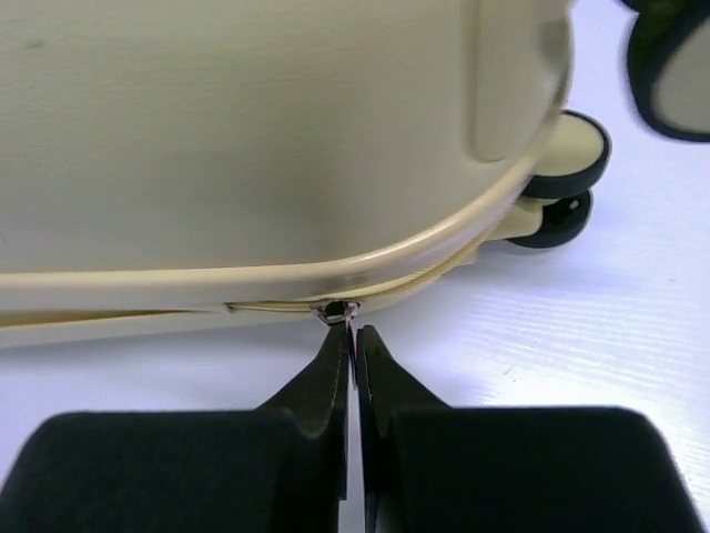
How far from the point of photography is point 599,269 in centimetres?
23.0

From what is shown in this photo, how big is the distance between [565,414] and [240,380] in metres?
0.229

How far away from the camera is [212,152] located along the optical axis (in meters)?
0.092

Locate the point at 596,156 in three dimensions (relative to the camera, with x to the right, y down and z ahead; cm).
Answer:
(9.6, -4.8, 17.8)

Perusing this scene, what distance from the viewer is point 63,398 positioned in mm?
256

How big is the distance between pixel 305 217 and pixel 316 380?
38 mm

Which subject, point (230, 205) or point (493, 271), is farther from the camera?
point (493, 271)

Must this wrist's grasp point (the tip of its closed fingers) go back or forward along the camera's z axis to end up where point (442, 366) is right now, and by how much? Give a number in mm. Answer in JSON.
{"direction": "forward", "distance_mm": 78}

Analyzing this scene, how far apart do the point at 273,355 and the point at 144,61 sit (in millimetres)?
184

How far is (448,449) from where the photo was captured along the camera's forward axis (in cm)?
3.2

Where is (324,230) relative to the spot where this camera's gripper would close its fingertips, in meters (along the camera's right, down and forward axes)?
(-0.007, -0.032, -0.042)

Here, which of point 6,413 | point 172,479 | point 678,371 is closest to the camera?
point 172,479

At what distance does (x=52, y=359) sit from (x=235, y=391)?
125 mm

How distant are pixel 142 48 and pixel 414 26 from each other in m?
0.051

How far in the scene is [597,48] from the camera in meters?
0.276

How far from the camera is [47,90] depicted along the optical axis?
8.2 centimetres

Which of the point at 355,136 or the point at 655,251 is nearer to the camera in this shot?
the point at 355,136

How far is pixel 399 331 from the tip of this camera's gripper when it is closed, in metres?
0.091

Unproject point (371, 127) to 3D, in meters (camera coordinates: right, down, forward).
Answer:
(0.002, -0.031, 0.092)

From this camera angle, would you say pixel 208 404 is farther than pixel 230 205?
Yes

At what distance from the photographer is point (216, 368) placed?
0.246m

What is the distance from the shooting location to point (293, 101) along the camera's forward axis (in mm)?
86

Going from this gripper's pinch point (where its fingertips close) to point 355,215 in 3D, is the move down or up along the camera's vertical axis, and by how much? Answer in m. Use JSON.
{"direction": "up", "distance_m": 0.035}

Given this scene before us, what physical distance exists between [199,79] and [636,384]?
8.91 inches

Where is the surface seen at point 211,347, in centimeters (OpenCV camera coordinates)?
(-8.8, 4.3, 25.1)

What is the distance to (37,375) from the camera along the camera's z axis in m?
0.264

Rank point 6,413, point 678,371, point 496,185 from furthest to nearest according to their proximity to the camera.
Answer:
point 6,413 → point 678,371 → point 496,185
